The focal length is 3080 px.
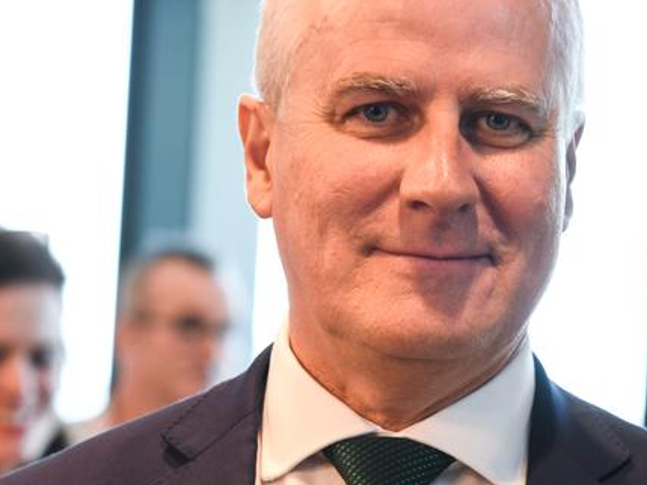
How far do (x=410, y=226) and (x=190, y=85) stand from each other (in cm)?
1055

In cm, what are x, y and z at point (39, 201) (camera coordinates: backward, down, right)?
(-1404, -19, -129)

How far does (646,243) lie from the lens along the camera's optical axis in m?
11.8

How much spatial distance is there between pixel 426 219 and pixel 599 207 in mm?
8366

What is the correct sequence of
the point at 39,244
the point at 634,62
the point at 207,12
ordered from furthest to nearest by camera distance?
the point at 207,12, the point at 634,62, the point at 39,244

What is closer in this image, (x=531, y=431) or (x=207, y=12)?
(x=531, y=431)

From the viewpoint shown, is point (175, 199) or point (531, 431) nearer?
point (531, 431)

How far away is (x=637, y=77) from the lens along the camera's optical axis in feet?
38.9

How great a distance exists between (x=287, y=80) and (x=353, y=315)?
0.34 meters

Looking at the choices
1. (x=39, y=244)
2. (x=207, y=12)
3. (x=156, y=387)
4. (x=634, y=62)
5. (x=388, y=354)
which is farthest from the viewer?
(x=207, y=12)

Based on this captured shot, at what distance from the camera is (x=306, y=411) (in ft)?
12.1

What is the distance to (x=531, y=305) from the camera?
11.6 ft

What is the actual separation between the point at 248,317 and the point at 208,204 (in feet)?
3.47

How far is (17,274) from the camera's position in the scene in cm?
676

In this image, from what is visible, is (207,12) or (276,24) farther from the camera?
(207,12)

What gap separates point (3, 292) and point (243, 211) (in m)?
7.27

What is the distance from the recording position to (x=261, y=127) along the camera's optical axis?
151 inches

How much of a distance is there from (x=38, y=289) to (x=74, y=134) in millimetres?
7349

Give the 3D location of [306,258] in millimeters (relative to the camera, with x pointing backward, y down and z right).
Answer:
(-3566, 18, -19)

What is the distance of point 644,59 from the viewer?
11898 millimetres

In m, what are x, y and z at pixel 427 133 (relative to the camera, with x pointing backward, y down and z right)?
(-3.46, -0.12, 0.12)

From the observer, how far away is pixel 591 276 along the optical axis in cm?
1174

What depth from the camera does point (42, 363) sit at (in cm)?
689
